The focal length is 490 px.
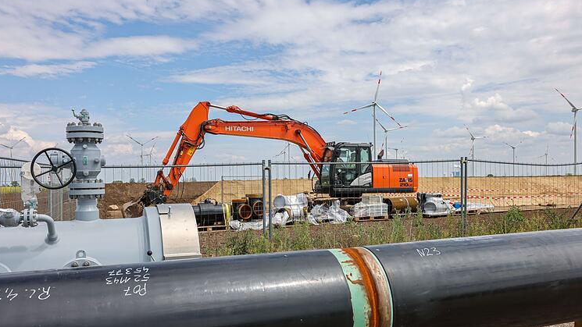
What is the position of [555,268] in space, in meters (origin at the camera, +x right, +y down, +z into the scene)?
(1.40, 0.56, 2.59)

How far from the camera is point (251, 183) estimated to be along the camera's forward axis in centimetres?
2311

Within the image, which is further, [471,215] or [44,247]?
[471,215]

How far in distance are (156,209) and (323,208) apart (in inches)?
342

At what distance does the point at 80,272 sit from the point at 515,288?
2.06 metres

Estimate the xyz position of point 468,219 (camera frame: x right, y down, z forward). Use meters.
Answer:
(4.24, 1.34, 11.72)

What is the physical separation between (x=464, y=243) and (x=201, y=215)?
858cm

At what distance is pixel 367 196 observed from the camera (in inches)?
524

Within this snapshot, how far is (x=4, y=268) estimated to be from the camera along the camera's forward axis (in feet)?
10.3

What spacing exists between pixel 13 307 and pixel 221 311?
0.77 metres

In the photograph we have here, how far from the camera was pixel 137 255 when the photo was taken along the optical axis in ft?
11.4

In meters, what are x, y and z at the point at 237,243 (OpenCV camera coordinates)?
(-0.79, 1.17, 7.23)

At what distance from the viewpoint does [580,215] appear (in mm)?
11651

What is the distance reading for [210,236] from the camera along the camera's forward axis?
956 centimetres

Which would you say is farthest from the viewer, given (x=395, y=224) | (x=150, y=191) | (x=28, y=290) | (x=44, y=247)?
(x=150, y=191)

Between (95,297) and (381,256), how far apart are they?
1308mm

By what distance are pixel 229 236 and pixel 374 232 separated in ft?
8.02

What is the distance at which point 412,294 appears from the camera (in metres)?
2.29

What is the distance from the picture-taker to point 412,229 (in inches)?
354

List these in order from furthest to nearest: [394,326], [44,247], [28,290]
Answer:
[44,247] > [394,326] > [28,290]

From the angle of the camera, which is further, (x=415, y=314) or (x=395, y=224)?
(x=395, y=224)

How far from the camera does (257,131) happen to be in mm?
14613

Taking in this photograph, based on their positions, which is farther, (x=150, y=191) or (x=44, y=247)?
(x=150, y=191)
